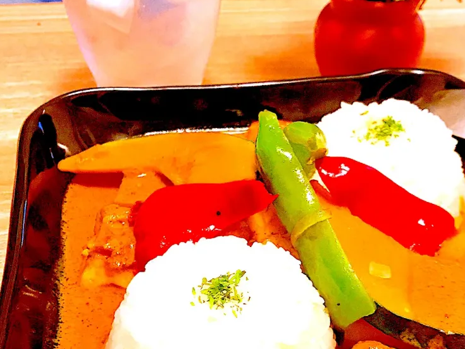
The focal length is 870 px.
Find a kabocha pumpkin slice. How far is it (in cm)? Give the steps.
Position in the image: (172, 158)
Edge pixels: (58, 165), (254, 158)
Size in pixels = sqrt((254 - 58)^2 + (165 - 158)^2) = 196 px
Physical size: about 9.0 cm
Distance = focal length * physical size / size in pixels = 870 * 9.0 / 196 = 39.9 cm
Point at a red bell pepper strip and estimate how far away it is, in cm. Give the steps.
Position in the image: (193, 214)
Edge pixels: (135, 234), (266, 190)
Size in pixels = sqrt((266 - 135)^2 + (234 - 190)^2) = 138 px
Physical size: about 5.8 cm
Distance = focal length * physical size / size in pixels = 870 * 5.8 / 138 = 36.6 cm
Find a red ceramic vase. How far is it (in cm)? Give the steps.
Position in the image: (367, 34)
Edge pixels: (314, 34), (424, 33)
Size in pixels = sqrt((424 - 314)^2 + (34 - 33)^2) = 110 px
Physical size: about 5.8 cm
Distance = focal length * physical size / size in pixels = 870 * 5.8 / 110 = 45.9 cm
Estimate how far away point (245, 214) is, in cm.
36.4
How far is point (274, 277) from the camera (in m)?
0.339
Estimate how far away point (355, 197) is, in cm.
38.1
